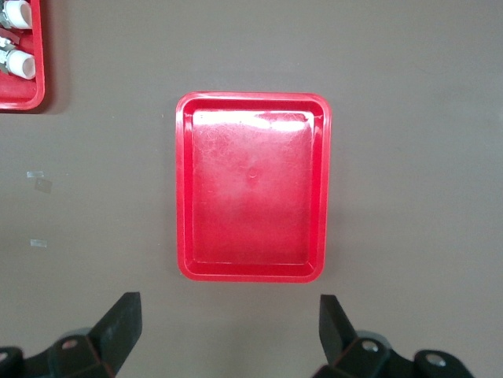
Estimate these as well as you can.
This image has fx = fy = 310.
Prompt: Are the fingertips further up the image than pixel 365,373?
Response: yes

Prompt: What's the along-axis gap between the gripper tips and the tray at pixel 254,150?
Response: about 39.6 cm

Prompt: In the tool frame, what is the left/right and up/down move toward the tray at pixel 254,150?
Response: right: 1.6 cm; up: 8.7 cm

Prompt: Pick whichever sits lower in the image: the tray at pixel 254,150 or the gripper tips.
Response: the gripper tips

